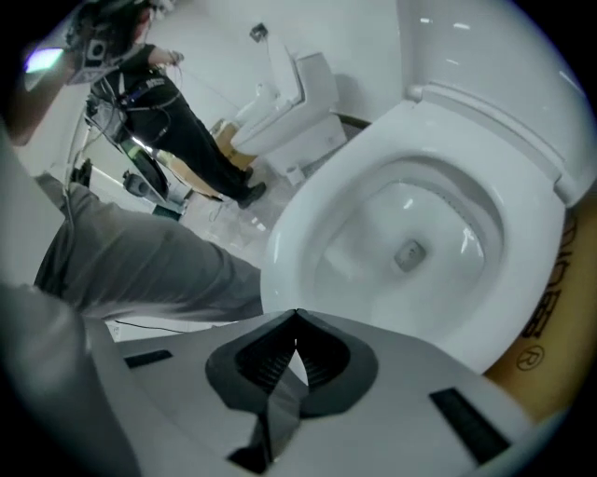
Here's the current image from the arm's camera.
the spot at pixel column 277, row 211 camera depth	91.2 centimeters
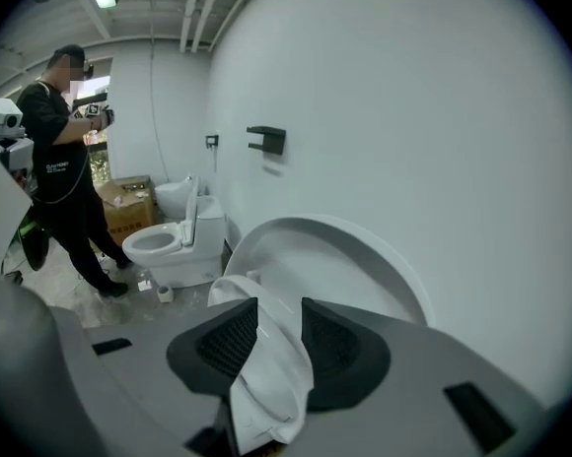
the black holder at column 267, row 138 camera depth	55.2 centimeters
